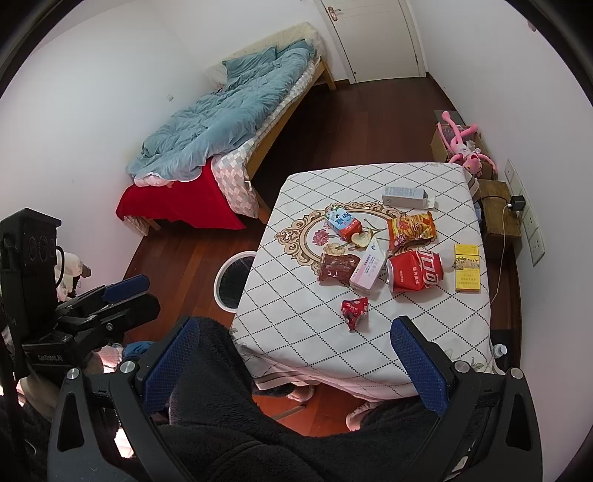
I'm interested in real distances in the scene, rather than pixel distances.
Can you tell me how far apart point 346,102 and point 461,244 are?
2.071 meters

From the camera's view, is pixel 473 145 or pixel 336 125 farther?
pixel 336 125

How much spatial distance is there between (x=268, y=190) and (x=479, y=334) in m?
1.438

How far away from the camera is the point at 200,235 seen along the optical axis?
1.573 metres

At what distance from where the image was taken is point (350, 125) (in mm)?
1583

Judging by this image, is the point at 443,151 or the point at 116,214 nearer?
the point at 443,151

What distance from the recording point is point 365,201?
1.860 ft

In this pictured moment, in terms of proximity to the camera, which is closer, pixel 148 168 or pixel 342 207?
pixel 342 207

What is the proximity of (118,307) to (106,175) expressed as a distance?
7.318 feet

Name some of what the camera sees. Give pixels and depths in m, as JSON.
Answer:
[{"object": "blue-red carton", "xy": [343, 221], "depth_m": 0.522}, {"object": "apple core", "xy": [361, 238], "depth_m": 0.503}, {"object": "white box", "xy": [406, 195], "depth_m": 0.484}, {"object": "small red wrapper", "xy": [354, 312], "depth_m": 0.400}, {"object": "white bin", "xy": [234, 282], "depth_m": 0.944}, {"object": "white-pink box", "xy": [366, 273], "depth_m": 0.429}]

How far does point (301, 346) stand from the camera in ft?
1.443

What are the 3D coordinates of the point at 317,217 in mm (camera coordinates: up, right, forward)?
(91, 61, 606)

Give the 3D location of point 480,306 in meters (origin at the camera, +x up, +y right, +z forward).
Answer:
(-0.104, 0.357, 0.322)

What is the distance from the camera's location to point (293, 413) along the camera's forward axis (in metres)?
0.734

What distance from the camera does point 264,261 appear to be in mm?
602

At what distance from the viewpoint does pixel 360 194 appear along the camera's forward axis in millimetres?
588

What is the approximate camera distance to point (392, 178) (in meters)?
0.572

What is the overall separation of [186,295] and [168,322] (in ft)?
0.730
